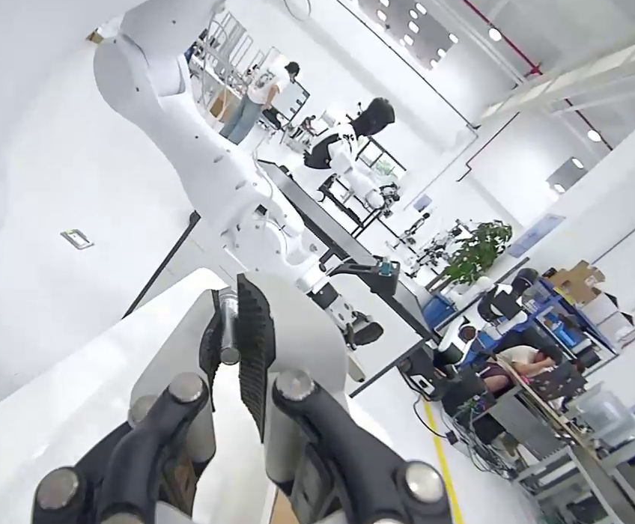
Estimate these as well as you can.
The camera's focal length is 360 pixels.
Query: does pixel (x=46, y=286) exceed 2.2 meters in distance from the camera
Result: no
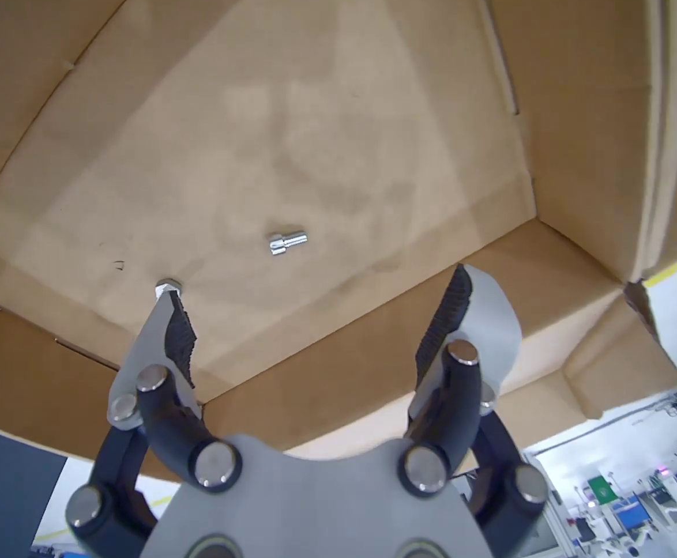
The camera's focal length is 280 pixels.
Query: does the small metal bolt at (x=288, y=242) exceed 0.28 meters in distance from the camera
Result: no
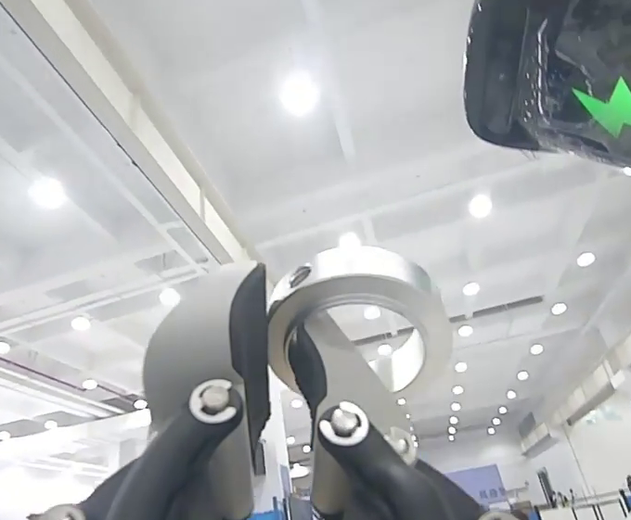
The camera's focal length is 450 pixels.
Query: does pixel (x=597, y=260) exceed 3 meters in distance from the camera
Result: yes
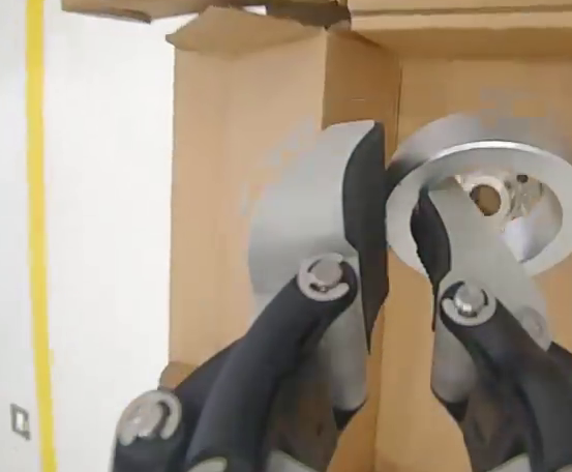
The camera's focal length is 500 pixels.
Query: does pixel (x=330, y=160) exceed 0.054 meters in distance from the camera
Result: yes
